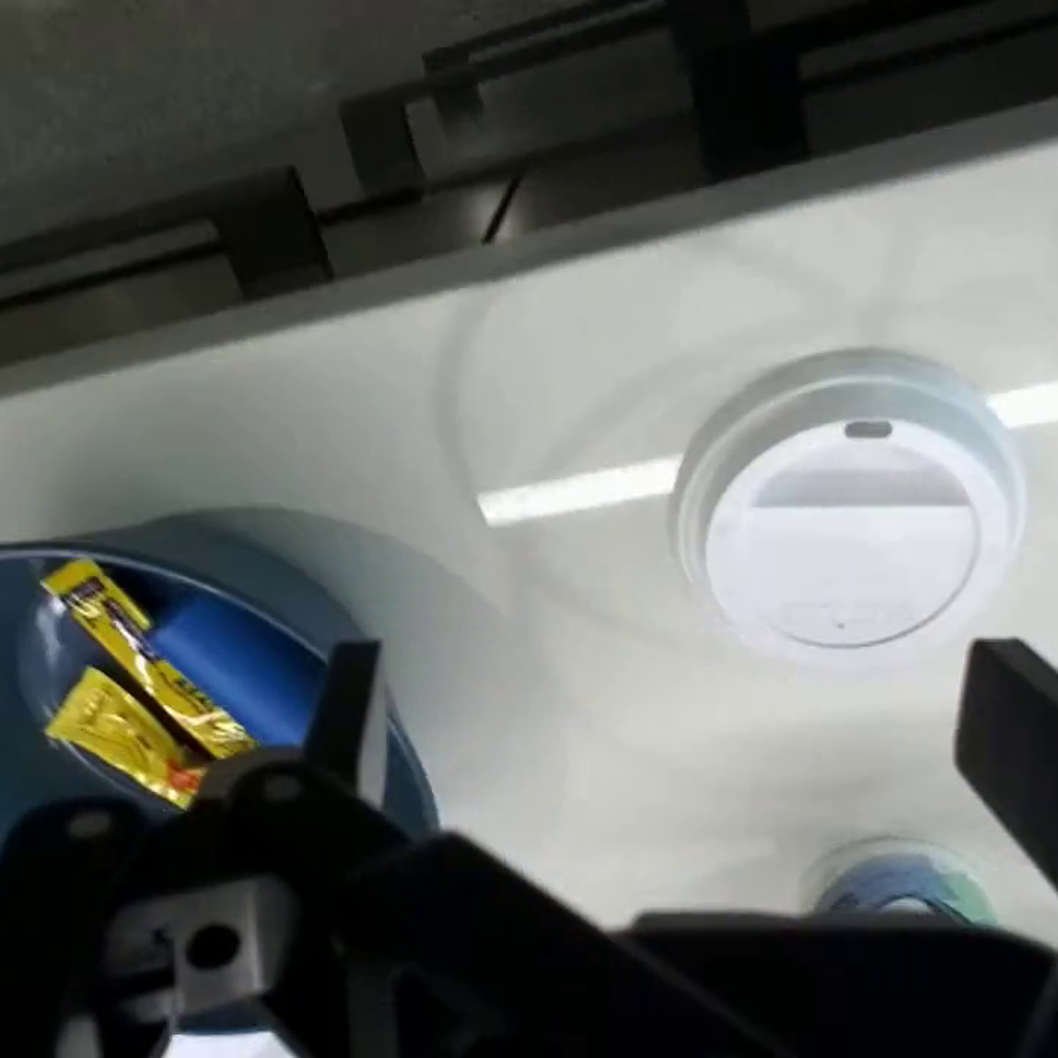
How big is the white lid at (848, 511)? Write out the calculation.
True span ≈ 8.7 cm
Endpoints: (724, 616), (983, 398)
Span in the image = √((983 − 724)² + (616 − 398)²) = 339 px
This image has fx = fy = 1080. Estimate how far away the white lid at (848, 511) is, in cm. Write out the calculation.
Depth = focal length × true span / span in the image = 1080 × 8.7 / 339 = 27.7 cm
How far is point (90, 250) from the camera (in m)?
0.420
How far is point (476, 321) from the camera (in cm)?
28.4
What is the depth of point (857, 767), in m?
0.334
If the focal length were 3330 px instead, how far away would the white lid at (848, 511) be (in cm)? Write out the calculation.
Depth = focal length × true span / span in the image = 3330 × 8.7 / 339 = 85.5 cm
